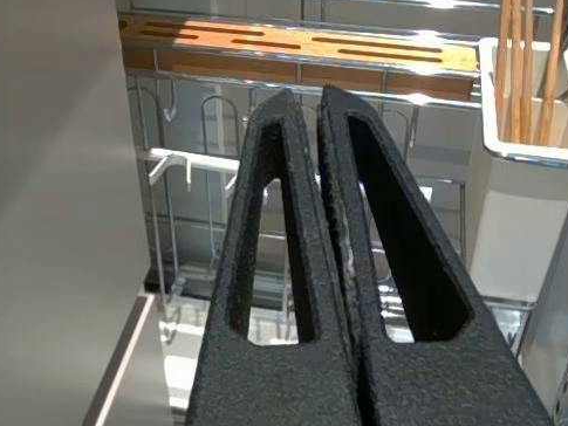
Q: Could you estimate how far the white utensil holder @ (528, 207) is from the camera (millimeters)?
A: About 583mm
Q: Could you estimate how far the orange-brown slotted bar @ (293, 49) is from the camera (millimeters)?
A: About 659mm
Q: Could you estimate how far the spot at (125, 400) is from the camera (millimeters)?
A: About 611mm
Q: Could you estimate how far the spot at (43, 84) is from the camera (millimeters)?
A: About 392mm
Q: Could you estimate how far the spot at (97, 295) is from the camera (millimeters)?
A: About 523mm
